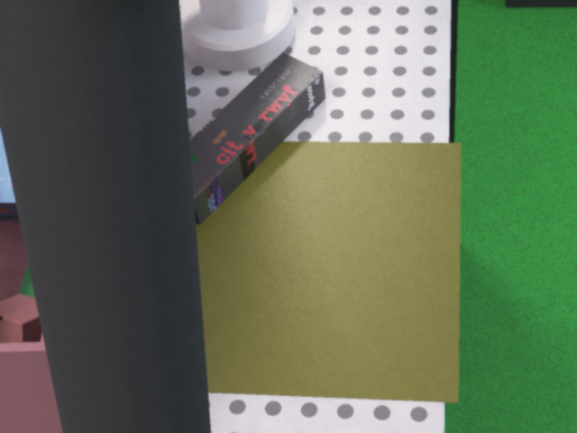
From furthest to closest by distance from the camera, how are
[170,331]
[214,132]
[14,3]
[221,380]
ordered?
1. [214,132]
2. [221,380]
3. [170,331]
4. [14,3]

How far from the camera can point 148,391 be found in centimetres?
45.2

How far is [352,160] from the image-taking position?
104.2cm

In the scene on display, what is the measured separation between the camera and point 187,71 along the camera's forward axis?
1.131 metres

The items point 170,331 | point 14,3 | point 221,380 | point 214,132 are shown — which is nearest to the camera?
point 14,3

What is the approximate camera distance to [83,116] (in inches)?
14.31

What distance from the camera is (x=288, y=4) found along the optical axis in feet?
3.691

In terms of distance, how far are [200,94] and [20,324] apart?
14.65 inches

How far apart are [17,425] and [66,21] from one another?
18.74 inches

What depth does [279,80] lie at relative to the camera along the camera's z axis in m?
1.059

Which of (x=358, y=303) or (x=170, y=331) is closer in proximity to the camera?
(x=170, y=331)

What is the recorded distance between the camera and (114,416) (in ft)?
1.503

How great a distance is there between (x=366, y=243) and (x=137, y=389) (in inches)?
21.70

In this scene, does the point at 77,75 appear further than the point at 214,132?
No

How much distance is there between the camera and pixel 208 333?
3.095 ft

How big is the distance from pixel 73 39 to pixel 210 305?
0.628m

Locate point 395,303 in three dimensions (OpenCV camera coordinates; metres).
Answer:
(0.086, 0.070, 0.944)

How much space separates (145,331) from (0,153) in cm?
52.8

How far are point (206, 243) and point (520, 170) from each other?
40.89 inches

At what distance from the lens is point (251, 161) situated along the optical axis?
103.3 cm

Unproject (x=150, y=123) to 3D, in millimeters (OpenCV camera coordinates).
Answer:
(-45, -30, 376)

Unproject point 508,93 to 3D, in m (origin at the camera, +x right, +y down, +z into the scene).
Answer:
(0.384, -0.215, 2.037)
